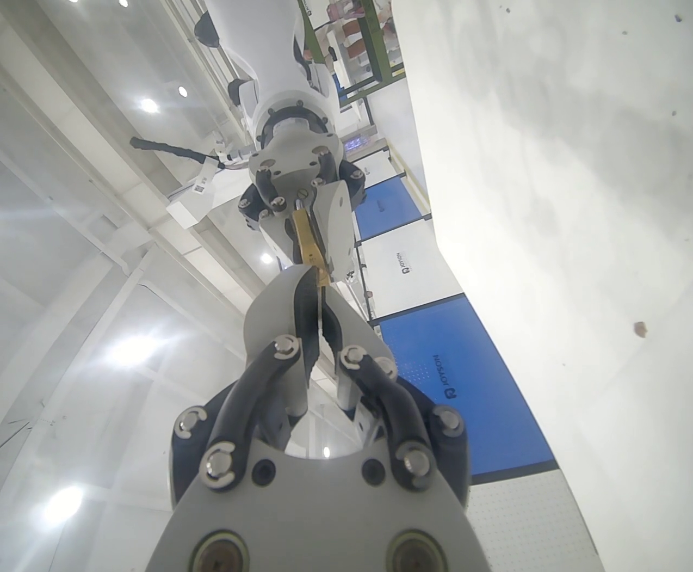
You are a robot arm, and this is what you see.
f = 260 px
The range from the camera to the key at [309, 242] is 0.15 metres.
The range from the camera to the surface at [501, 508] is 1.51 metres.
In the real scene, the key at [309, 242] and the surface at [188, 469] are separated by 0.12 metres, point to point.
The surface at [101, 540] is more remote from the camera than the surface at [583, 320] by 1.89 metres.
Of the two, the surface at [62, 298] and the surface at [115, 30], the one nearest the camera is the surface at [62, 298].
